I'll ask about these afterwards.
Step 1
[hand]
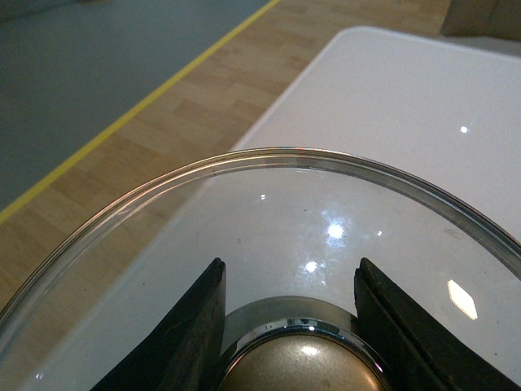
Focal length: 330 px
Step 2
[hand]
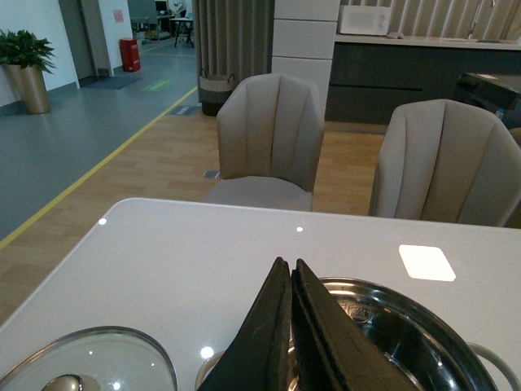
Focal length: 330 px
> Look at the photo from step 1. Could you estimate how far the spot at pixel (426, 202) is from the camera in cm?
16.2 centimeters.
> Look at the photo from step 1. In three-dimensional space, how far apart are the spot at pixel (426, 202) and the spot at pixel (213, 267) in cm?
12.0 centimeters.
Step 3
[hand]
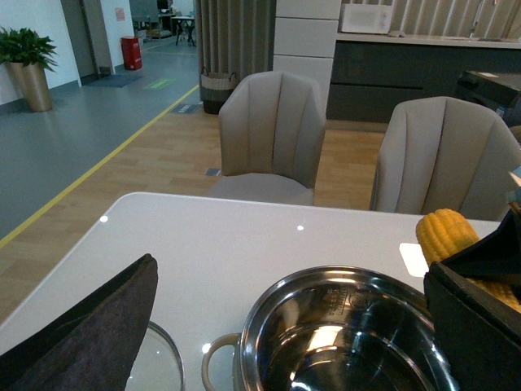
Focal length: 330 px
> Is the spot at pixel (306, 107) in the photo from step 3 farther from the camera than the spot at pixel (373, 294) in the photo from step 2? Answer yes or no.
Yes.
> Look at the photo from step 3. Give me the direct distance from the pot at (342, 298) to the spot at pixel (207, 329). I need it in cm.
21.7 centimeters.
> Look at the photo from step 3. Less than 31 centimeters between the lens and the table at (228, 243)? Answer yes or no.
No.
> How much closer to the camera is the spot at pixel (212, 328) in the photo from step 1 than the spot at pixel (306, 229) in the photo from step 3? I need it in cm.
64.5 centimeters.
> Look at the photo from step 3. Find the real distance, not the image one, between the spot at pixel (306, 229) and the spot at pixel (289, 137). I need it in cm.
82.2 centimeters.
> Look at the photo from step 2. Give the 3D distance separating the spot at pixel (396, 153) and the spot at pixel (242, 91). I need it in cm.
70.8 centimeters.
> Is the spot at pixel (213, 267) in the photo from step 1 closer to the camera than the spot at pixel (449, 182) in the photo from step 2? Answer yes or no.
Yes.
